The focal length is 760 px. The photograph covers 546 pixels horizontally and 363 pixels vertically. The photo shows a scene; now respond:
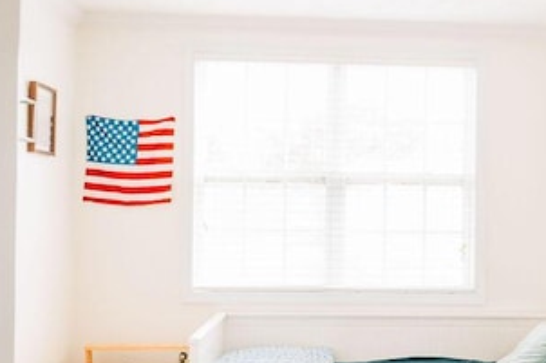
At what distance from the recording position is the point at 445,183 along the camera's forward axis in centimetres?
432

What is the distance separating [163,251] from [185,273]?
171mm

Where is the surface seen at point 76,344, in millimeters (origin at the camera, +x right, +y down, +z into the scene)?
(-1060, 896, 4331)

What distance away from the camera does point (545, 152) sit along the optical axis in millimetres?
4252

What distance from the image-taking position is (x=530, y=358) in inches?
136

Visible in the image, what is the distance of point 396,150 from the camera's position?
4352 millimetres

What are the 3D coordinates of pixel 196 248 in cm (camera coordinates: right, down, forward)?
(-42, 38, 438)

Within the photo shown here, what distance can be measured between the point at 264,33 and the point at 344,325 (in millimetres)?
1708

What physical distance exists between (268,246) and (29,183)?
4.28ft

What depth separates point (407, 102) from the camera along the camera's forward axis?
436 cm

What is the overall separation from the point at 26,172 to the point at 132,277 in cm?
92

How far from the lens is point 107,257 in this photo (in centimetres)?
437

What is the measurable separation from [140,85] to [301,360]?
1.77m

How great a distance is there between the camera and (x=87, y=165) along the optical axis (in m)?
4.36

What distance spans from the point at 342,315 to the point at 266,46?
5.17ft

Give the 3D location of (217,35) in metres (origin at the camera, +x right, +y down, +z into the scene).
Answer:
(-0.30, -0.82, 4.40)

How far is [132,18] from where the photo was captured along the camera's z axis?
173 inches

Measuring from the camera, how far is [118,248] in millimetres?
4374
